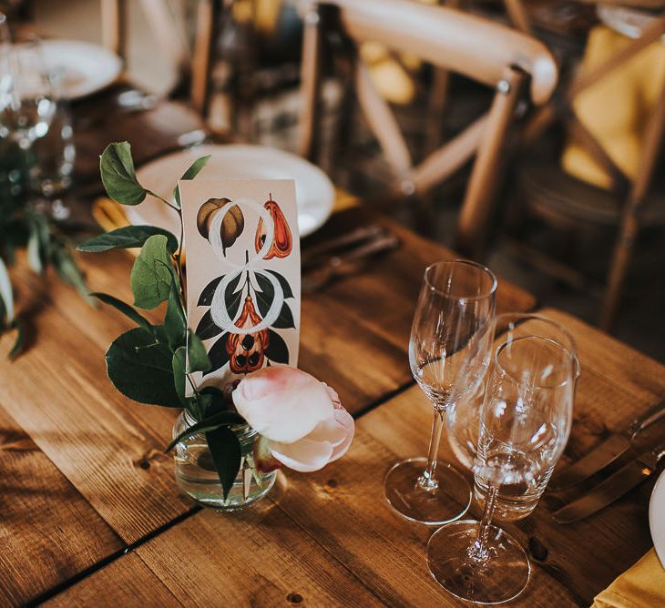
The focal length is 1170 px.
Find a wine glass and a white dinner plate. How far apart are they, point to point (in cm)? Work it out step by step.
Wine glass: at (509, 462), depth ~ 88.7 cm
White dinner plate: at (235, 169), depth ~ 136.3 cm
Gap across the image ~ 37.1 cm
Depth gap = 136.3 - 88.7 = 47.6 cm
Straight-line distance = sqrt(gap across the image**2 + depth gap**2) = sqrt(37.1**2 + 47.6**2) = 60.4 cm
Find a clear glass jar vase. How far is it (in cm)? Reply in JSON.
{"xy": [207, 475], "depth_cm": 90.7}
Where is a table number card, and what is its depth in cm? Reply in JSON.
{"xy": [241, 274], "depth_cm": 86.7}
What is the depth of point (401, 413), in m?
1.032
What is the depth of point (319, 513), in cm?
92.5
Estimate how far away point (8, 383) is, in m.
1.042
